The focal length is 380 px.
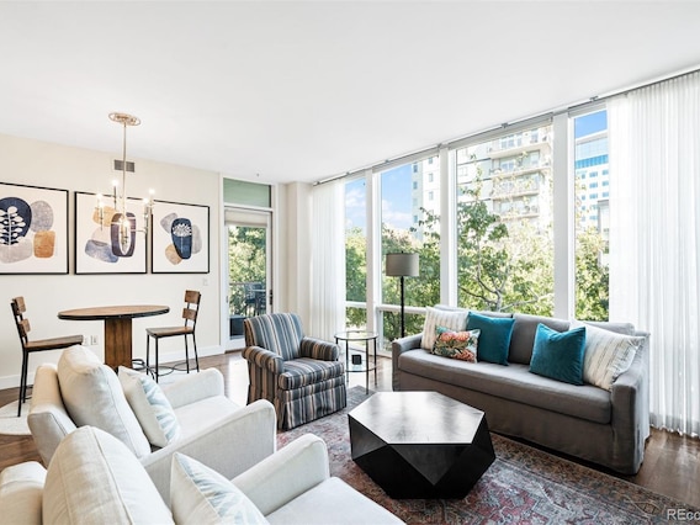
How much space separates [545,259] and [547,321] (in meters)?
0.80

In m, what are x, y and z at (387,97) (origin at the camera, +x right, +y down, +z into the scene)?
(0.33, -1.44, 3.27)

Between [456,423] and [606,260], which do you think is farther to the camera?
[606,260]

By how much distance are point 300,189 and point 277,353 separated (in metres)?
3.63

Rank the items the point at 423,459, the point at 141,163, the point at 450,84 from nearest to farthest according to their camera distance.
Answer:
the point at 423,459
the point at 450,84
the point at 141,163

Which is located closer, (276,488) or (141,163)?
(276,488)

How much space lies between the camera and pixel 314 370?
319cm

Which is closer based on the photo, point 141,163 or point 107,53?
point 107,53

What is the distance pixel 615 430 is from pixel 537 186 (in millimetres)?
2417

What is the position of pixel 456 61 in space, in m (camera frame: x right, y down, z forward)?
(0.76, -1.44, 2.68)

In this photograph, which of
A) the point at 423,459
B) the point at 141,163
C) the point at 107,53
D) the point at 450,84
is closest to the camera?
the point at 423,459

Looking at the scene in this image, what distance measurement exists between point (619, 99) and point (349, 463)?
3.64m

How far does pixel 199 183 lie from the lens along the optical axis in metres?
5.57

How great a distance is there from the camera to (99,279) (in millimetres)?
4697

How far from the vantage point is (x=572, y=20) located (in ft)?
7.35

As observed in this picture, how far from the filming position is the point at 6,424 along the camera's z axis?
3.20m

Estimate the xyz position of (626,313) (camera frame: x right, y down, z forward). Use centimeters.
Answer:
(232, 43, 313)

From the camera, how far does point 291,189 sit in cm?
651

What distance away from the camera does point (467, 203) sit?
4.43 metres

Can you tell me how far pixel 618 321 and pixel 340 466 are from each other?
2586 millimetres

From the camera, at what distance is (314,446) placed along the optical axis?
4.82ft

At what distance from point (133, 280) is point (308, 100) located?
11.2 feet

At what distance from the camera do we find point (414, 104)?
3401 mm
